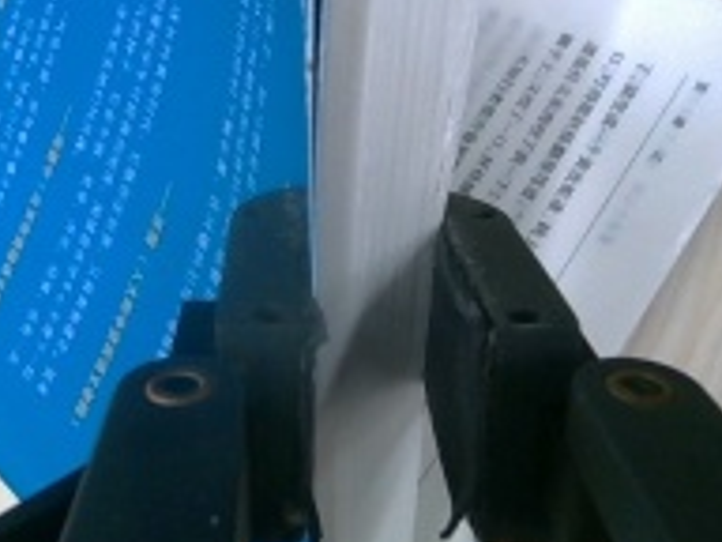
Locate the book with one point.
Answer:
(54, 77)

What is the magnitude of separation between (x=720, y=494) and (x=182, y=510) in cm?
3.7

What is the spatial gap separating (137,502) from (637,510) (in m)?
0.035

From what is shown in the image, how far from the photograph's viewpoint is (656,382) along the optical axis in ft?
0.244

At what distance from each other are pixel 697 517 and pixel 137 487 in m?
0.038

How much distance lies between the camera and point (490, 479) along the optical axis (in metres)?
0.080

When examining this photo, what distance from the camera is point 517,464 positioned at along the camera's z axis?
0.080 metres

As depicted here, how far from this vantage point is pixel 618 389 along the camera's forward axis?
0.240 ft

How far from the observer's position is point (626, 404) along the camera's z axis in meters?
0.071

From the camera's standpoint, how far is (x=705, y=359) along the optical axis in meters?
0.258

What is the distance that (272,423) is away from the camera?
7.8cm

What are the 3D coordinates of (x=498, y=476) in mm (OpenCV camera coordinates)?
(13, 19, 80)

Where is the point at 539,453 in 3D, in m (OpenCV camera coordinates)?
(0.016, 0.017, 0.080)

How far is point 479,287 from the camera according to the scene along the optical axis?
8.5 centimetres
